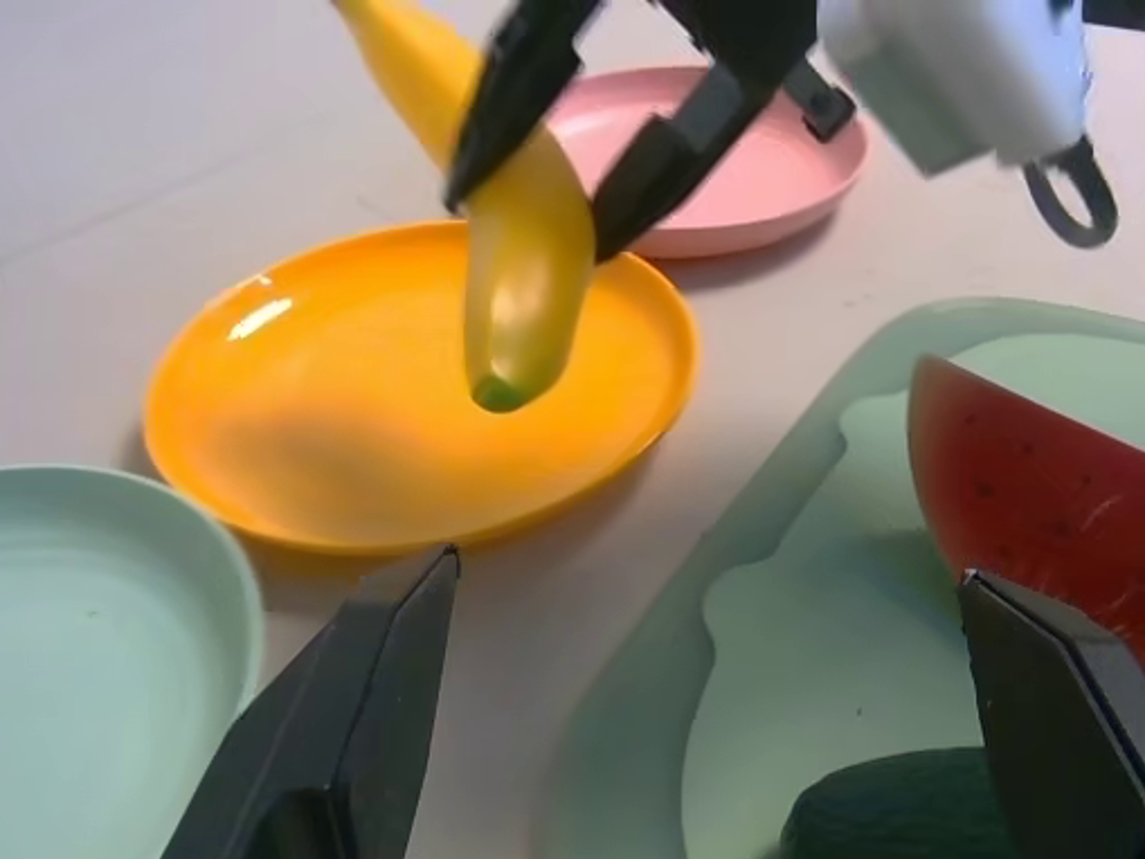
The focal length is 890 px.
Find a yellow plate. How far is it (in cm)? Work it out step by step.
Location: (313, 414)
Endpoints: (144, 430), (695, 343)
Apparent span = √((695 − 144)² + (430 − 343)²) = 558 px
Actual span ≈ 20.6 cm
Distance from the camera = focal length × actual span ÷ apparent span = 890 × 20.6 ÷ 558 = 32.9 cm
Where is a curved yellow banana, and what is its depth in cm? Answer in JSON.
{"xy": [534, 246], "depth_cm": 23.7}
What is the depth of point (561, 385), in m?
0.355
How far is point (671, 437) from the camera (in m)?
0.341
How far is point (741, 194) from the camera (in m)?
0.457
